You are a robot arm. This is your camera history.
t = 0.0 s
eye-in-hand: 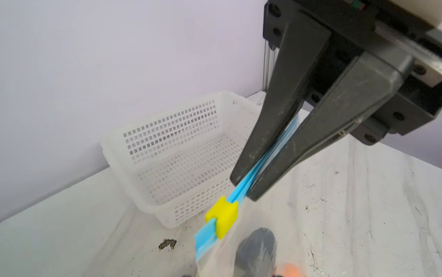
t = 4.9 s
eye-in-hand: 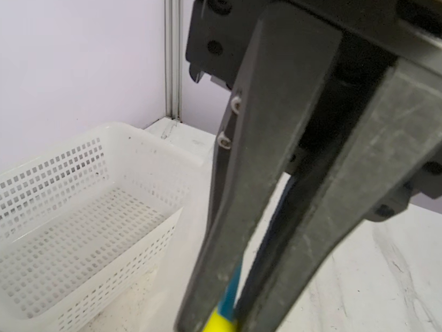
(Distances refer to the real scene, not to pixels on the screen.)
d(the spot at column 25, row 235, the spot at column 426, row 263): 62 cm.
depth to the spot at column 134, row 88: 82 cm.
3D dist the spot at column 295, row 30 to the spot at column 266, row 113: 2 cm.
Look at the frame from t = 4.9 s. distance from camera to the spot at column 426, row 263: 59 cm.
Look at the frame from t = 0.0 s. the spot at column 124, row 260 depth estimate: 43 cm.
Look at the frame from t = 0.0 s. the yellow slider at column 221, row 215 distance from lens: 11 cm.
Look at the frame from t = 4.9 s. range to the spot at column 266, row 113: 9 cm.
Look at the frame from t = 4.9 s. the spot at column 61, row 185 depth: 58 cm.
